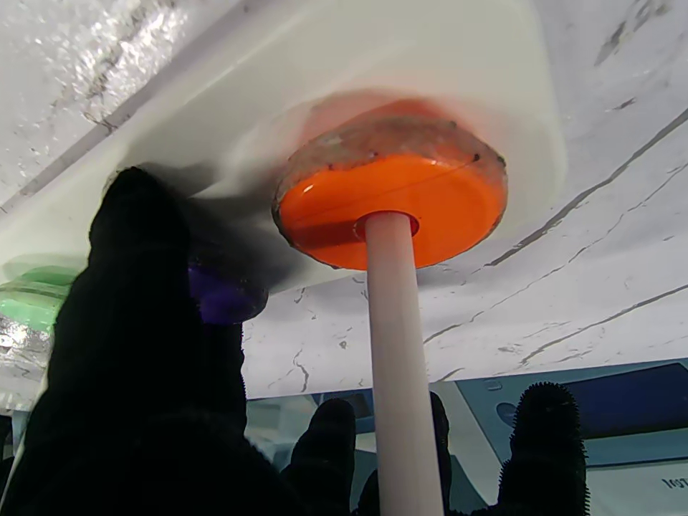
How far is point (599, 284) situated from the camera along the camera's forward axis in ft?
0.549

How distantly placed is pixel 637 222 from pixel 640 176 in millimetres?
25

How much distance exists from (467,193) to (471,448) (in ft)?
1.497

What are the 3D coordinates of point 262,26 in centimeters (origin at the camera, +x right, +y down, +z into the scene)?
(-1.5, -4.2, 7.1)

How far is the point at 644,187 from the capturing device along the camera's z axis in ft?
0.380

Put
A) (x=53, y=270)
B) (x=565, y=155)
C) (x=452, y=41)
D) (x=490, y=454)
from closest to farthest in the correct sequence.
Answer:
(x=452, y=41)
(x=565, y=155)
(x=53, y=270)
(x=490, y=454)

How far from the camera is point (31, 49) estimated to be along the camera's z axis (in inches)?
3.09

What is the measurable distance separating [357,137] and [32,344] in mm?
318

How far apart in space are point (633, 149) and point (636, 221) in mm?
36

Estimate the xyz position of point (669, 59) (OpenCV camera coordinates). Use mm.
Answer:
(64, -39, 83)

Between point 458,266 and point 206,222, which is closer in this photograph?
point 206,222

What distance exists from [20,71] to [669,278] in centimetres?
22.0

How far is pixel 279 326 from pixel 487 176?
16.2cm

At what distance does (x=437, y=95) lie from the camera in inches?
3.19

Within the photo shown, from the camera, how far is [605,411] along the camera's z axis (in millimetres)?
420

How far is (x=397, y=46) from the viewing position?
7.3cm

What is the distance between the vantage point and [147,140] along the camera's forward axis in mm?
89

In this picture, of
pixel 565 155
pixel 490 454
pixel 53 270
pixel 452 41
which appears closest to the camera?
pixel 452 41

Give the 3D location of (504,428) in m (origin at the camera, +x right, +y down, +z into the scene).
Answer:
(0.181, 0.195, 0.455)

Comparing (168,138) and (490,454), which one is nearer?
(168,138)

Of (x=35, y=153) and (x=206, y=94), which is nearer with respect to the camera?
(x=206, y=94)

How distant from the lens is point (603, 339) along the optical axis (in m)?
0.222

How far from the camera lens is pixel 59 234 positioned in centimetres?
11.8
